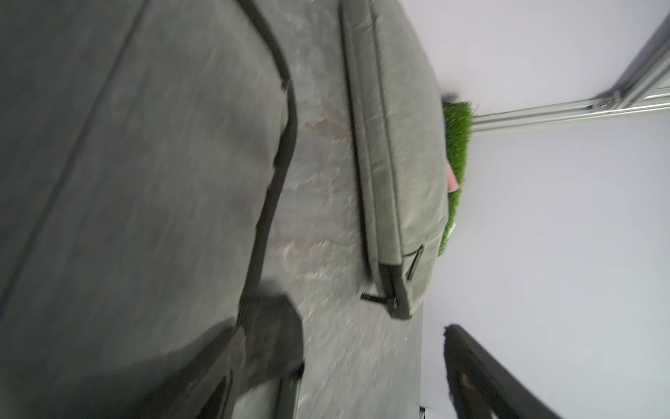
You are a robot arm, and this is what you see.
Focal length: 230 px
Query: Quick one: depth of the surface at [536, 296]? Roughly is fine.
Result: 556mm
Query: is the camera less than 900mm away from the surface at [439, 56]
Result: yes
Query: How much further away from here is the surface at [519, 140] than the surface at [120, 120]? Roughly is fine.
Result: 531mm
